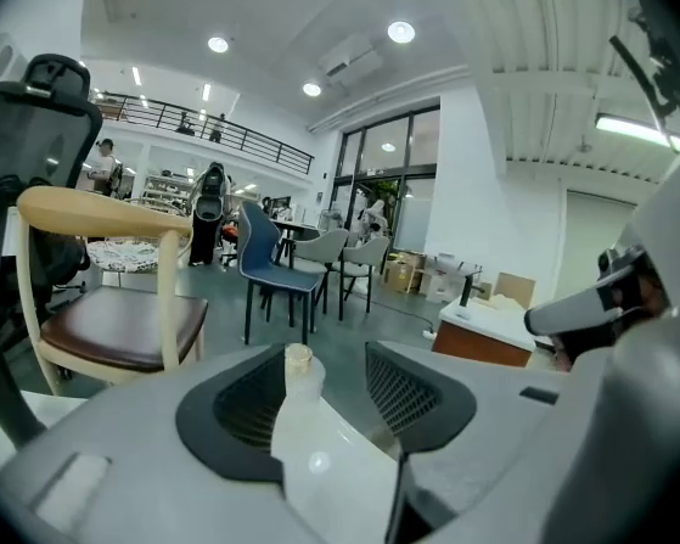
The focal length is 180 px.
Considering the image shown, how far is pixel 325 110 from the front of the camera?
497.6cm

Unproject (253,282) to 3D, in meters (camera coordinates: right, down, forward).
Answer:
(-0.453, 0.063, 0.911)

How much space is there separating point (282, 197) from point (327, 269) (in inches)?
260.71

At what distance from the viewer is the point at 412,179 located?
403.9cm

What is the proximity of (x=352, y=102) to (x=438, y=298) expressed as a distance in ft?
19.697

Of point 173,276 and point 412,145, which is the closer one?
point 173,276

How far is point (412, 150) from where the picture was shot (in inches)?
155.26

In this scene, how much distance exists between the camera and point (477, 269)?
254.8cm

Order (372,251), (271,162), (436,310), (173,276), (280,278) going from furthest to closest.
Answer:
(271,162) > (436,310) > (372,251) > (280,278) > (173,276)

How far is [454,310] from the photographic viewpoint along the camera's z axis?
2.593 ft

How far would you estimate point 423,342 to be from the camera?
1.479 metres

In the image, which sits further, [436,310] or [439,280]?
[439,280]

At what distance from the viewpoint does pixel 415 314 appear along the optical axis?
2143 mm

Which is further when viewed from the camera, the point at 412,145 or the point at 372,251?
the point at 412,145

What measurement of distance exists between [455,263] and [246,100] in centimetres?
740.0

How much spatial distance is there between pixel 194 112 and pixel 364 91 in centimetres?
503.2

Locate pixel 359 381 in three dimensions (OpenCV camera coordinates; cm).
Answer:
(10.8, 59.6, 93.0)

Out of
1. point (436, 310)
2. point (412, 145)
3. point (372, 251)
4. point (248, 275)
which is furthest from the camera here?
point (412, 145)

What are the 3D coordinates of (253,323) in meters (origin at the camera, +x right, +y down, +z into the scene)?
(-0.625, 0.382, 1.249)

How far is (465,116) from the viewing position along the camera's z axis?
2.665m

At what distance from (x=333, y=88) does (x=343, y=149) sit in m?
2.015

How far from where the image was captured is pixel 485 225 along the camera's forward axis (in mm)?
2737

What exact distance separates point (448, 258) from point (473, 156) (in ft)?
6.964
